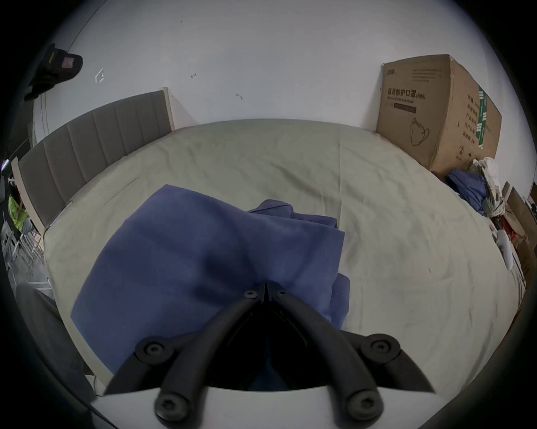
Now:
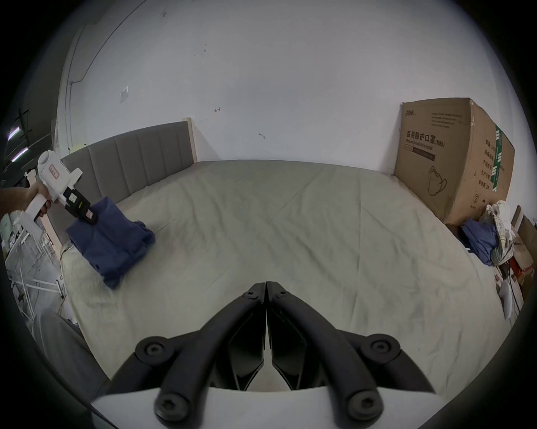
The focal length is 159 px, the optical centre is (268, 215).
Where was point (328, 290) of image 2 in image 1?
[309, 200]
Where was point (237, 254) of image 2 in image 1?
[208, 179]
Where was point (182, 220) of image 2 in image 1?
[156, 167]
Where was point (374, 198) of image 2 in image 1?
[354, 141]
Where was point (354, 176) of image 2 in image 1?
[335, 128]
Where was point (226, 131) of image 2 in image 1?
[203, 96]
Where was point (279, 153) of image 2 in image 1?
[258, 112]
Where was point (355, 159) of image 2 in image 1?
[336, 115]
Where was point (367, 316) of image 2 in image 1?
[360, 226]
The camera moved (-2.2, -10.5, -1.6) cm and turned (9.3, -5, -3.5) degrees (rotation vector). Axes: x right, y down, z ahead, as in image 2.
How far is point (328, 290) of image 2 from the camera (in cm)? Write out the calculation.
Same point in image 1: (309, 200)
Lens distortion: too large to triangulate
Depth by eye ≈ 23.0 cm
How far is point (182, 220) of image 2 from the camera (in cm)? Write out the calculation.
Same point in image 1: (156, 167)
Lens distortion: too large to triangulate
Depth by eye ≈ 42.3 cm
